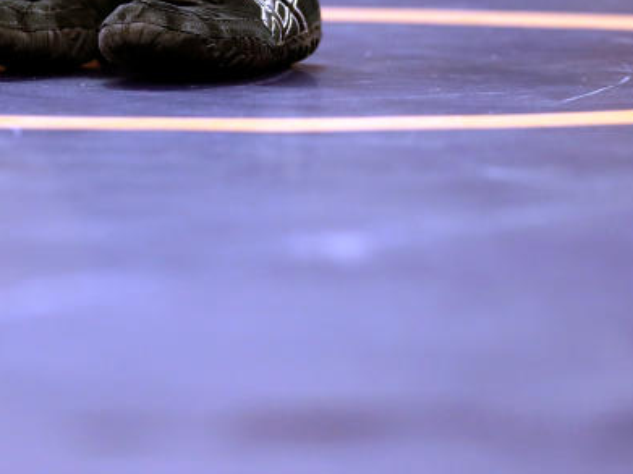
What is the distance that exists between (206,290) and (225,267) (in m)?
0.17

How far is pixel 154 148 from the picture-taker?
5.56m

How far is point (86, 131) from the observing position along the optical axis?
582 centimetres

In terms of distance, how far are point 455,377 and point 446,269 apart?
27.3 inches

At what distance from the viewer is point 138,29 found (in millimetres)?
6537

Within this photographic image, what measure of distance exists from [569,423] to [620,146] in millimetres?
2317

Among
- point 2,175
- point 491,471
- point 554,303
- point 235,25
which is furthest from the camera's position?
point 235,25

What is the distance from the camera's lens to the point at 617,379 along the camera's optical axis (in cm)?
353

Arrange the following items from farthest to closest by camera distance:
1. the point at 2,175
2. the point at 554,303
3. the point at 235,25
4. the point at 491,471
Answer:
1. the point at 235,25
2. the point at 2,175
3. the point at 554,303
4. the point at 491,471

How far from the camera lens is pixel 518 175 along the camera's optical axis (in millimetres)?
5199

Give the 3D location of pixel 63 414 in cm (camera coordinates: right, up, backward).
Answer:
(-18, -12, -334)

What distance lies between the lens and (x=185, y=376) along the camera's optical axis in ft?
11.6

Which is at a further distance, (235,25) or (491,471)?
(235,25)

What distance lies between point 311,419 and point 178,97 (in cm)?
319

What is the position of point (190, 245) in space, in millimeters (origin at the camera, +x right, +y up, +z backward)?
(-116, -7, -4424)

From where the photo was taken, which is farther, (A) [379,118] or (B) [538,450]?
(A) [379,118]

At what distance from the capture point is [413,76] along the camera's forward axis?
23.1ft

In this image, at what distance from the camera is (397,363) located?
361 cm

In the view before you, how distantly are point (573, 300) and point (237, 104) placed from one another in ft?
7.97

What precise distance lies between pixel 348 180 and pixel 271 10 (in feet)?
5.79

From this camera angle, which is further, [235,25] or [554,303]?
[235,25]

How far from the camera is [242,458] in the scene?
125 inches

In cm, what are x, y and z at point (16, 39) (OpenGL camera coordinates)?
(-43, 28, -686)
